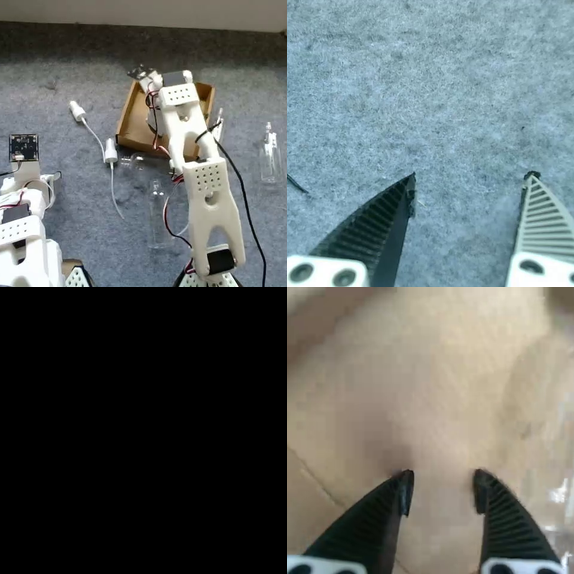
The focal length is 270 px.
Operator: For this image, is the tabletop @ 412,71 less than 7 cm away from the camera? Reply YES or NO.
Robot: NO.
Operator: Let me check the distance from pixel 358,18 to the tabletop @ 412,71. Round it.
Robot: ~5 cm.
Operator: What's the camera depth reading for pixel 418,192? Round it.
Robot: ~14 cm.
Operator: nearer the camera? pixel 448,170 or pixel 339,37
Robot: Pixel 448,170.
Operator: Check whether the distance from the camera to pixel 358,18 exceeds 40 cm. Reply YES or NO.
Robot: NO.
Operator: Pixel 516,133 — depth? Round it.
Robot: ~14 cm.
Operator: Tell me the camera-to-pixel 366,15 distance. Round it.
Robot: ~17 cm.
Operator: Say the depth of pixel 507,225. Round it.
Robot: ~13 cm.
